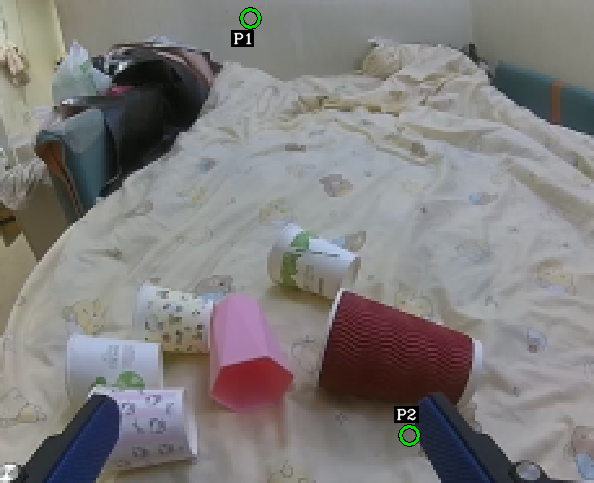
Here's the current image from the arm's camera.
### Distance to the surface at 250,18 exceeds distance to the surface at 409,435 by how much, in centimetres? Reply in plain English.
The surface at 250,18 is farther by 118.1 cm.

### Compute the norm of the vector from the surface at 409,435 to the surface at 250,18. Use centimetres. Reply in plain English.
Somewhere around 170.5 cm.

